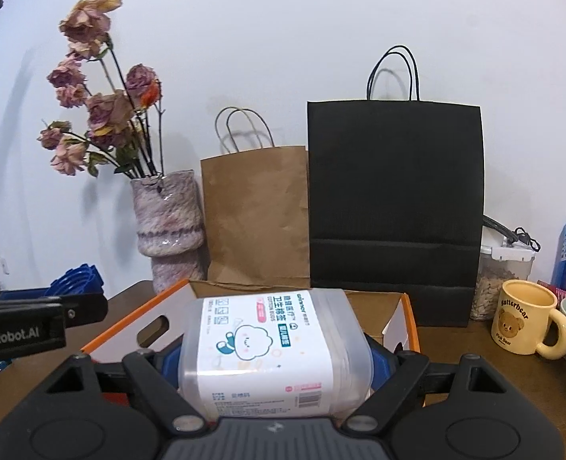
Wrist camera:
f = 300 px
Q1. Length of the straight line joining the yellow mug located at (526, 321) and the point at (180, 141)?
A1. ~685 mm

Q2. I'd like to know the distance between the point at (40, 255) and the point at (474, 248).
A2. ~1288 mm

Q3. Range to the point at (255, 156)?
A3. ~488 mm

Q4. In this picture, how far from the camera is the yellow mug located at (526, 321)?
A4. ~275 mm

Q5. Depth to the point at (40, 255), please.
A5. ~845 mm

